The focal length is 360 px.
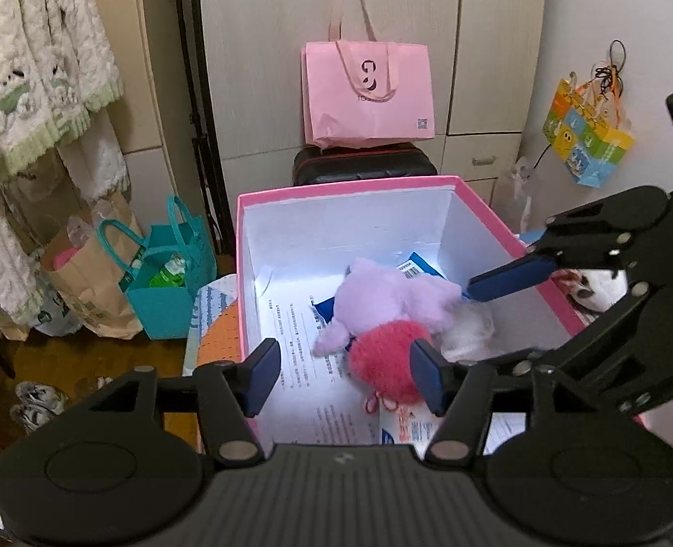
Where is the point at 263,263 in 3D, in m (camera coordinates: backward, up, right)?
(-0.341, 0.009, -0.070)

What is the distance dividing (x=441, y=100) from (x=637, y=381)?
1060 mm

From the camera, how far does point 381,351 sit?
0.790 ft

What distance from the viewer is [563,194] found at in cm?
100.1

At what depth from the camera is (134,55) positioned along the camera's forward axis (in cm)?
73.3

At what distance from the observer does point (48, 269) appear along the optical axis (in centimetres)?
74.5

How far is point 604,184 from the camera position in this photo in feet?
2.61

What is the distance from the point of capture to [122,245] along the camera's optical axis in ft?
2.81

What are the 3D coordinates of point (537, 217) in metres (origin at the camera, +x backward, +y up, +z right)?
(-1.161, 0.200, 0.732)

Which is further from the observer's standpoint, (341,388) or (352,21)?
(352,21)

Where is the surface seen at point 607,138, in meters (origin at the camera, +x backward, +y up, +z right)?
(-0.663, 0.330, 0.677)

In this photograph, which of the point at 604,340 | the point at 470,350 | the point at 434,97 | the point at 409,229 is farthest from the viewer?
the point at 434,97

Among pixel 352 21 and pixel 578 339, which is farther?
pixel 352 21

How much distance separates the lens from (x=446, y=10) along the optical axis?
2.515 feet

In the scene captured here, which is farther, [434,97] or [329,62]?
[434,97]

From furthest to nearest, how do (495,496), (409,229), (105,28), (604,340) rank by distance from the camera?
(105,28)
(409,229)
(604,340)
(495,496)

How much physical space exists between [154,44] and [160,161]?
36.6 centimetres

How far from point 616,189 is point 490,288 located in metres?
0.90

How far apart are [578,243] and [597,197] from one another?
95.2 centimetres

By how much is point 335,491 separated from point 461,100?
115.5 cm

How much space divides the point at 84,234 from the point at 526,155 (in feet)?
4.79

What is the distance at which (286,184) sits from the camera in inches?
40.47

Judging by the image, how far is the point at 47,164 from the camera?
2.587 feet
